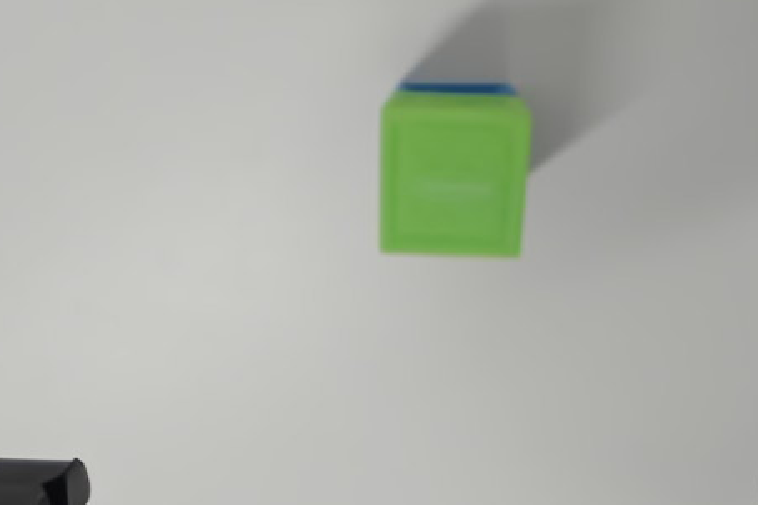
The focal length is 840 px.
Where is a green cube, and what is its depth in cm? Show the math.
Location: (453, 140)
Edge pixels: (384, 167), (527, 172)
Span in pixels = √((527 − 384)² + (172 − 167)²) = 143 px
Actual span ≈ 5.2 cm
Distance = focal length × actual span ÷ span in pixels = 840 × 5.2 ÷ 143 = 30.5 cm
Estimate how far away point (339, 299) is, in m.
0.429
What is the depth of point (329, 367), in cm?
44.0
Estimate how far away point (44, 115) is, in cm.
40.5
